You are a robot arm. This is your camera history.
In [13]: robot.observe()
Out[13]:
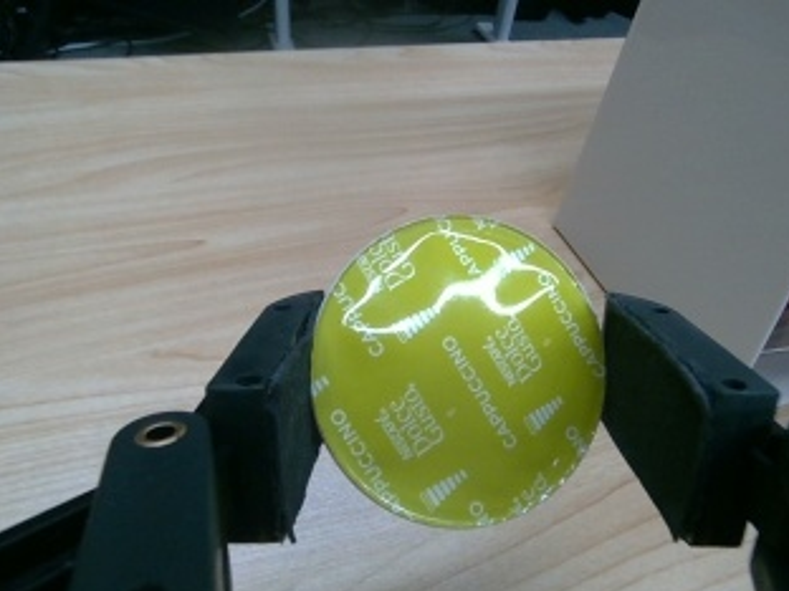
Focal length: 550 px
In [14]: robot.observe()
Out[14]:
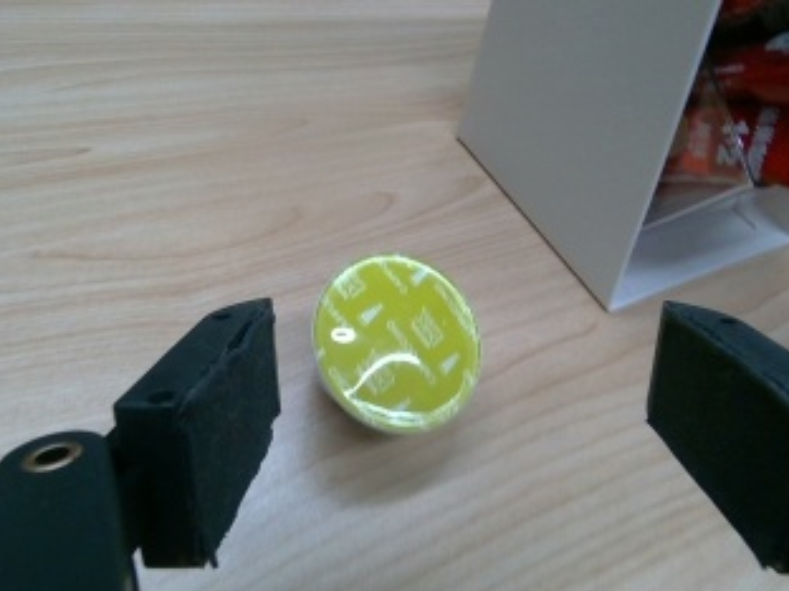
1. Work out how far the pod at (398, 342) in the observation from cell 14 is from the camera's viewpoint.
The z-distance from the camera to the pod at (398, 342) in the observation from cell 14 is 153 mm.
